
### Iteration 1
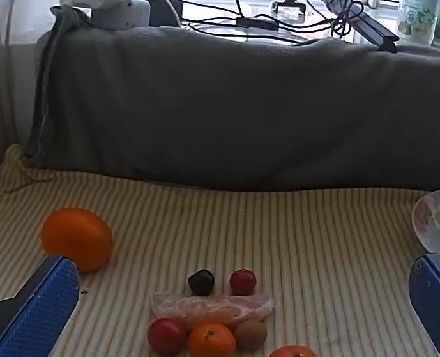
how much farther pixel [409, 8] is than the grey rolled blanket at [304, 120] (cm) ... 11

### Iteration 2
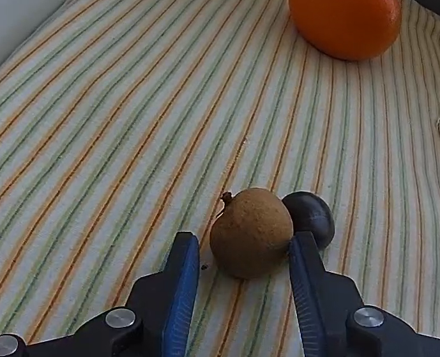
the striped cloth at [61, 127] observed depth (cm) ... 15

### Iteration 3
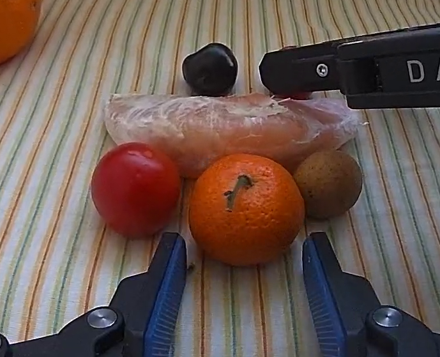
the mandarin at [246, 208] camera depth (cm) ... 11
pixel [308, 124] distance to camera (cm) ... 14
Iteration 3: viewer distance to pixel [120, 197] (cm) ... 12
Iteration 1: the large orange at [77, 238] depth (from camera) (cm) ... 35

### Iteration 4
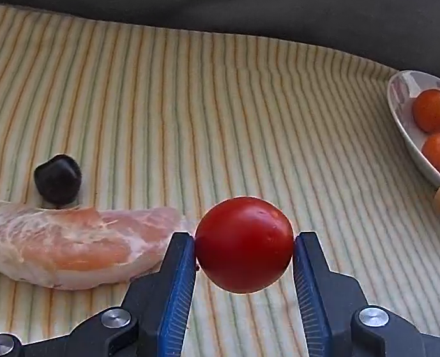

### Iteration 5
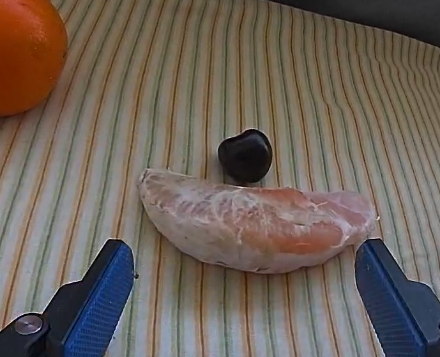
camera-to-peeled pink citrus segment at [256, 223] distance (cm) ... 15
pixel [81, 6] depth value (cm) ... 22
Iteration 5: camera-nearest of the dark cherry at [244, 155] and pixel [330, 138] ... dark cherry at [244, 155]

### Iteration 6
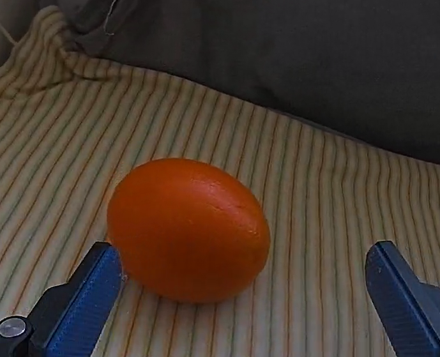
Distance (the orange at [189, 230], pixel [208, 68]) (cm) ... 16
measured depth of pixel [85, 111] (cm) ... 25
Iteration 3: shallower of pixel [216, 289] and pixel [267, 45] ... pixel [216, 289]
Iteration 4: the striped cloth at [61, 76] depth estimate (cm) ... 24
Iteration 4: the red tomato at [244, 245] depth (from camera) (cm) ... 11
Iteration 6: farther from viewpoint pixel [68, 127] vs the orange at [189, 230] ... pixel [68, 127]
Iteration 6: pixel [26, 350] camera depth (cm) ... 7
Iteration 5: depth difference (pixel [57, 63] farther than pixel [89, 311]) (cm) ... 7
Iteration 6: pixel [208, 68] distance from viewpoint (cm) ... 28
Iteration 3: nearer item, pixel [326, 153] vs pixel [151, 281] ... pixel [151, 281]
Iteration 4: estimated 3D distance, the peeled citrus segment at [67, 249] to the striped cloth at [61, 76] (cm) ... 14
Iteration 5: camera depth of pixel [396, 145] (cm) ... 23
